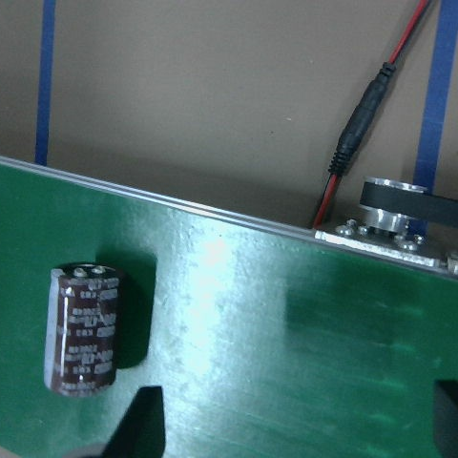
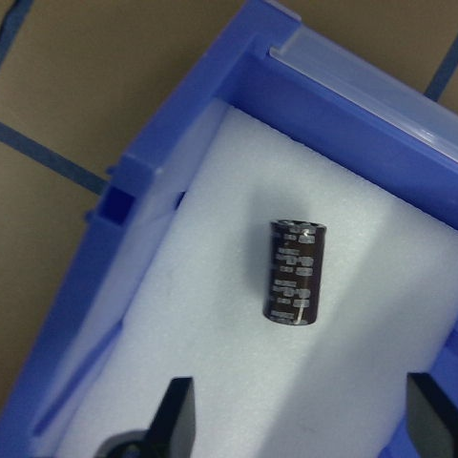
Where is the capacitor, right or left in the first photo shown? Left.
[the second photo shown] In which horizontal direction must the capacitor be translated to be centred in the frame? Left.
